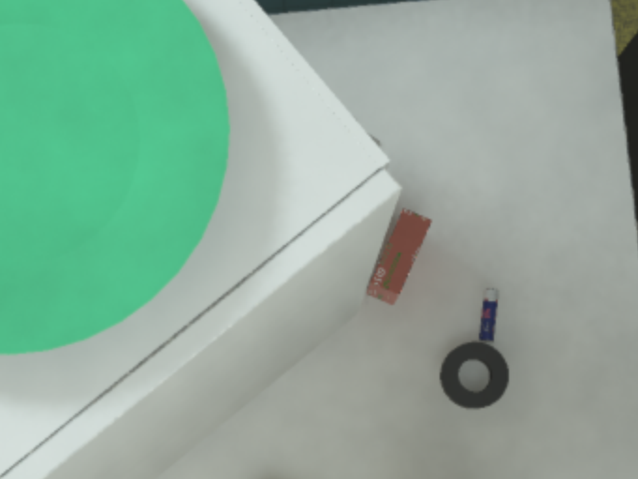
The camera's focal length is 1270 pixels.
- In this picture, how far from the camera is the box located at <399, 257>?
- approx. 1.168 m
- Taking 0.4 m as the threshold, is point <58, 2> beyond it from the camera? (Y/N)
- Y
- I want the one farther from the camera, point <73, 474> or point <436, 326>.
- point <436, 326>
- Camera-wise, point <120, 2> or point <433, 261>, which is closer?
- point <120, 2>
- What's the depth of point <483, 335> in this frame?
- approx. 1.230 m
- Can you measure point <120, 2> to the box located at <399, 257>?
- approx. 0.564 m
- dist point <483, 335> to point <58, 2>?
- approx. 0.680 m
